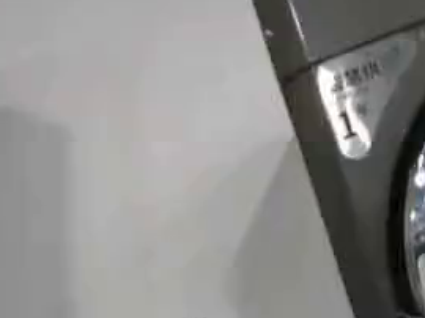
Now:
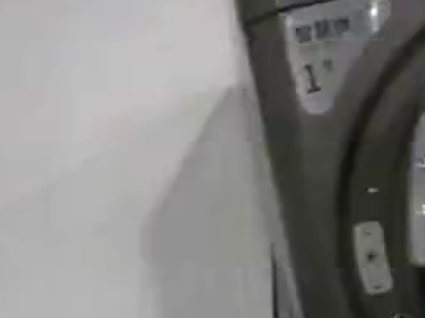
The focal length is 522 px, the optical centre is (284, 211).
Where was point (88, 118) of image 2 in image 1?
[171, 178]
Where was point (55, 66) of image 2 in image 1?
[139, 134]
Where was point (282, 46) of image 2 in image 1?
[317, 98]
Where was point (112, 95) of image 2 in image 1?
[190, 153]
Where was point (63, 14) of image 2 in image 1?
[142, 87]
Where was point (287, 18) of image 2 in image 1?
[319, 71]
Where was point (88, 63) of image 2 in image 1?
[167, 127]
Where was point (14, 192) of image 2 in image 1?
[113, 253]
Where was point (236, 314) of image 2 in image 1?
out of view
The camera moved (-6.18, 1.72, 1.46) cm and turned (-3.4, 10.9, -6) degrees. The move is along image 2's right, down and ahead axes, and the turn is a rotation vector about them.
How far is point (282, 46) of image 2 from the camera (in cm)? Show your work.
In image 1: (317, 98)
Lens distortion: small
Corrected for the turn = (317, 98) rotated by (3.4, -10.9, 6) degrees = (231, 63)
Shift in x = 231 - 282 = -51 px
Pixels from centre = 231 - 284 = -53 px
Depth = (focal length * move right - pixels from centre * move ahead) / shift = (522 * (-6.18) - (-53) * 1.46) / (-51) = (-3225.96 - (-77.38)) / (-51) = -3148.58 / (-51) = 61.7 cm
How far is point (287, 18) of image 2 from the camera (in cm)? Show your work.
In image 1: (319, 71)
Lens distortion: small
Corrected for the turn = (319, 71) rotated by (3.4, -10.9, 6) degrees = (236, 36)
Shift in x = 236 - 287 = -51 px
Pixels from centre = 236 - 284 = -48 px
Depth = (focal length * move right - pixels from centre * move ahead) / shift = (522 * (-6.18) - (-48) * 1.46) / (-51) = (-3225.96 - (-70.08)) / (-51) = -3155.88 / (-51) = 61.9 cm
